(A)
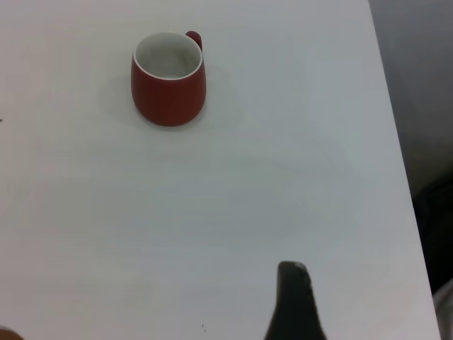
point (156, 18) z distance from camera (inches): 25.5
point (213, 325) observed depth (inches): 17.4
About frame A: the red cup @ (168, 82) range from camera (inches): 19.3
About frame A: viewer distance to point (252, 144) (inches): 21.7
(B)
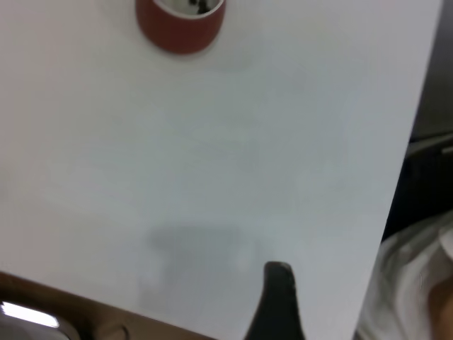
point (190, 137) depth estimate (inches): 18.9
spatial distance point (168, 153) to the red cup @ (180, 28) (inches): 5.1
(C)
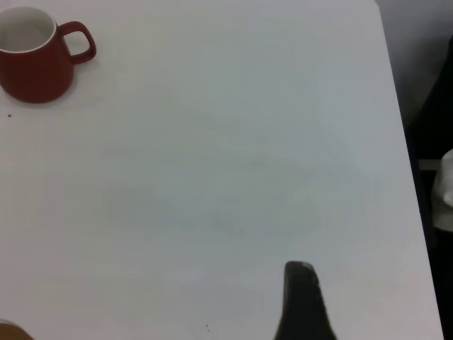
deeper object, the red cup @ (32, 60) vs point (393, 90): point (393, 90)
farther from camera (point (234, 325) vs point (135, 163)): point (135, 163)
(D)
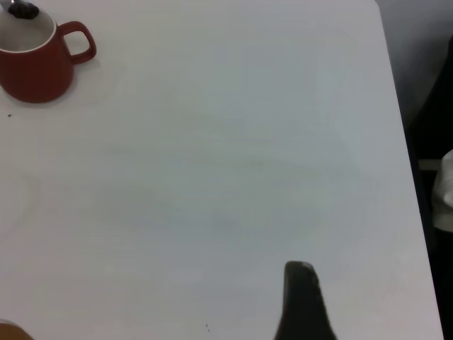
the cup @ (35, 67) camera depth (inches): 19.4
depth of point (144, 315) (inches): 17.3
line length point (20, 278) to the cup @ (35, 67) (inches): 9.2
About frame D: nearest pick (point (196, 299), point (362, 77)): point (196, 299)
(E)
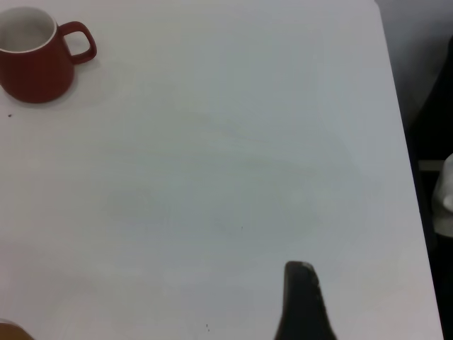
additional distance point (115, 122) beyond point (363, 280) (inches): 3.0
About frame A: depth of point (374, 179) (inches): 21.2
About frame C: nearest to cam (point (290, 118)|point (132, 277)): point (132, 277)
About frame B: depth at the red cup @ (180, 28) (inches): 16.8
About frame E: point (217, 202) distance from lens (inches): 20.0
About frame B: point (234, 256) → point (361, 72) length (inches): 10.7
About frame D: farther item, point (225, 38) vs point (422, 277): point (225, 38)
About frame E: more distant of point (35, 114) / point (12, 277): point (35, 114)
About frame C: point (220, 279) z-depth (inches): 18.3
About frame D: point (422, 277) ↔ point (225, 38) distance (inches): 16.2
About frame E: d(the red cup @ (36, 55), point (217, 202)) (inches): 10.3
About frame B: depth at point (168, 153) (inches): 18.6
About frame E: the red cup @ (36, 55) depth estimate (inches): 19.0
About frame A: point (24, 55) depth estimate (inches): 23.5
